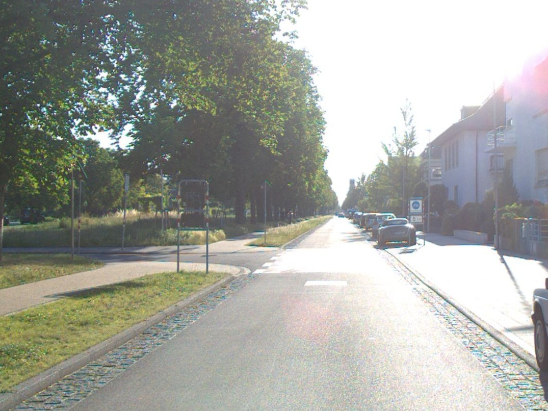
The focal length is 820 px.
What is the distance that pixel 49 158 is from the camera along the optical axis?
69.7ft

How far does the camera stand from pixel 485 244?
33460mm

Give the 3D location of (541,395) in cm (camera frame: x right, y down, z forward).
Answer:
(238, 162, 715)

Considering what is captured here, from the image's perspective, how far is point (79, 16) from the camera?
1959 cm

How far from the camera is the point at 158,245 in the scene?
120 feet

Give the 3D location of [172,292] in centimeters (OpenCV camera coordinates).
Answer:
(-193, 159, 1599)

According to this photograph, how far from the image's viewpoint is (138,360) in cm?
904

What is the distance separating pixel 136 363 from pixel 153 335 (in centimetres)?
207

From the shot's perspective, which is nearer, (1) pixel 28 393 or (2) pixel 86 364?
(1) pixel 28 393

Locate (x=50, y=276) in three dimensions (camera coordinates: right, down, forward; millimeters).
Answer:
(-4894, 1483, 18734)

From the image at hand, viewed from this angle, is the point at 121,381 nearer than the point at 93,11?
Yes

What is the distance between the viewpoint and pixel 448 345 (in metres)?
9.87

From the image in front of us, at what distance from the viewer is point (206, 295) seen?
656 inches

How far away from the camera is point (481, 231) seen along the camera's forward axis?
37.9 meters

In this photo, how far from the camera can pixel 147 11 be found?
17.7 meters

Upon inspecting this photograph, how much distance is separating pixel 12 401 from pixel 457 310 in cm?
822

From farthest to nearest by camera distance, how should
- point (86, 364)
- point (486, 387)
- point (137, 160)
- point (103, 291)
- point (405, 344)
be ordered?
point (137, 160) > point (103, 291) > point (405, 344) > point (86, 364) > point (486, 387)

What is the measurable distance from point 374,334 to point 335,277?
971cm

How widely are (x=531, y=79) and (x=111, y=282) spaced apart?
2901cm

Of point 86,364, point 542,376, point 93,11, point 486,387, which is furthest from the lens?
point 93,11

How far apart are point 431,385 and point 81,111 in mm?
16754

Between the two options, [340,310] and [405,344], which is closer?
[405,344]

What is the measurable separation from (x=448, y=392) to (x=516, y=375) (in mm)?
1192
